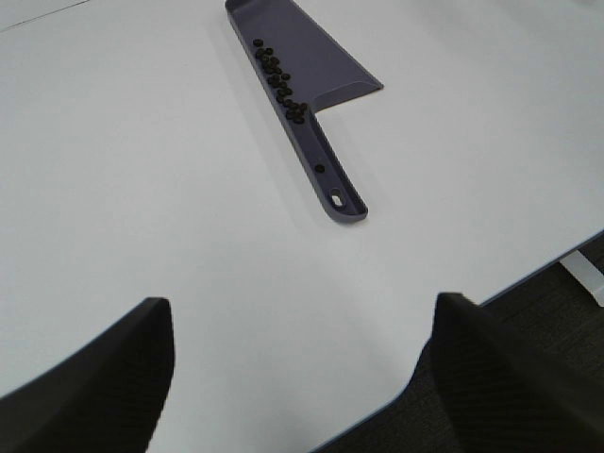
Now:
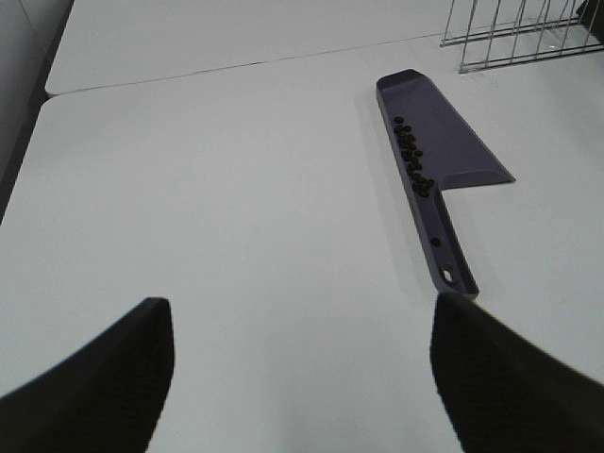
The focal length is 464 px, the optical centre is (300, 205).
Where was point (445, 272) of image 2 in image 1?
[334, 197]
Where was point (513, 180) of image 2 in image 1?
[382, 87]
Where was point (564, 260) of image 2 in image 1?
[440, 158]
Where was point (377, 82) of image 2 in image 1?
[226, 3]
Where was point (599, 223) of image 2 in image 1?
[465, 113]
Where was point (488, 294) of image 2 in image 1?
[377, 211]
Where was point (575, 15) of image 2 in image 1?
out of view
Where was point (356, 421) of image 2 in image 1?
[274, 370]
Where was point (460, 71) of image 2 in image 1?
out of view
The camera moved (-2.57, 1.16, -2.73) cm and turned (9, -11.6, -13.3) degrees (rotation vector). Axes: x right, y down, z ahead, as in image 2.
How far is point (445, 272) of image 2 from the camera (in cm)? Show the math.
Match in image 1: (334, 197)
Lens distortion: small
With the camera's turn undone = (334, 197) rotated by (-9, 11.6, 13.3) degrees = (424, 291)
Disparity in x = 424 - 445 = -21 px
Pixels from centre = 424 - 300 = 124 px
Depth = (focal length * move right - pixels from centre * move ahead) / disparity = (464 * (-2.57) - 124 * (-2.73)) / (-21) = (-1192.48 - (-338.52)) / (-21) = -853.96 / (-21) = 40.7 cm
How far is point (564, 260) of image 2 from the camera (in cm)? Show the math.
Match in image 1: (440, 158)
Lens distortion: small
With the camera's turn undone = (440, 158) rotated by (-9, 11.6, 13.3) degrees = (550, 278)
Disparity in y = 278 - 260 = 18 px
Pixels from centre = 278 - 205 = 73 px
Depth = (focal length * move down - pixels from centre * move ahead) / disparity = (464 * 1.16 - 73 * (-2.73)) / 18 = (538.24 - (-199.29)) / 18 = 737.53 / 18 = 41.0 cm
